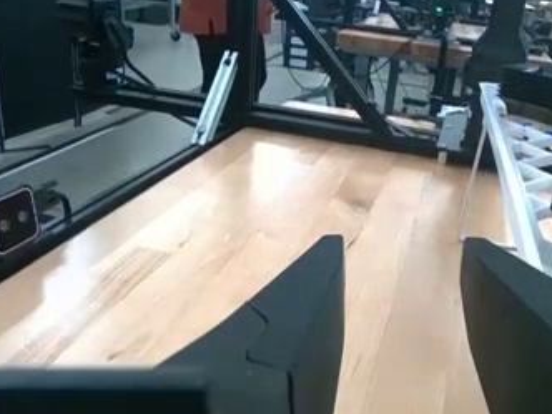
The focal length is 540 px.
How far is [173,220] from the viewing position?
0.533 metres

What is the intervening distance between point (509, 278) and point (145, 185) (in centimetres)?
54.9

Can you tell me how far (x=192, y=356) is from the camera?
0.210ft

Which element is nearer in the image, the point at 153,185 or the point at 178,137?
the point at 153,185

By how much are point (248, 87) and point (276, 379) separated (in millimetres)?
772

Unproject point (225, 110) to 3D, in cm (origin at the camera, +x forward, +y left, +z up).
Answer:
(80.6, 7.2, 14.3)

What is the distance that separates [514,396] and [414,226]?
18.67 inches

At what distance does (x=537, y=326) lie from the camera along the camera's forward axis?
6.8cm

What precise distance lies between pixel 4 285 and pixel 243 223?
201mm

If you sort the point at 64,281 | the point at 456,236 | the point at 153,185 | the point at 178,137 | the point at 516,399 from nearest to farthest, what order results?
the point at 516,399
the point at 64,281
the point at 456,236
the point at 153,185
the point at 178,137

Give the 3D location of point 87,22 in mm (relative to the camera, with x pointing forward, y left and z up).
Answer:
(885, 294, 292)

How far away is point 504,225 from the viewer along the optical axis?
1.800 feet

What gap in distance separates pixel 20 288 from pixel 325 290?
0.398 metres

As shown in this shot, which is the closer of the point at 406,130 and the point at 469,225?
the point at 469,225

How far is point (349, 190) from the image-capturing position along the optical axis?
0.618 m

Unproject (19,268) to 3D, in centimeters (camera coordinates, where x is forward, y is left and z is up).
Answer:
(45.3, 19.8, -4.7)

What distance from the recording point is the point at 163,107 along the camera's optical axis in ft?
2.990

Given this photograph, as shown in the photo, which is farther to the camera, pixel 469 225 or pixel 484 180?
pixel 484 180

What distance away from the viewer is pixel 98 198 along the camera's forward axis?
55.4cm

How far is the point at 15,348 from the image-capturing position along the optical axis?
36.4 cm

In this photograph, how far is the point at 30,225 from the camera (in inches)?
18.14

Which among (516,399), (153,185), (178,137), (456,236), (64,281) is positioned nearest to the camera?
(516,399)

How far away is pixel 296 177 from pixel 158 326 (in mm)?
306
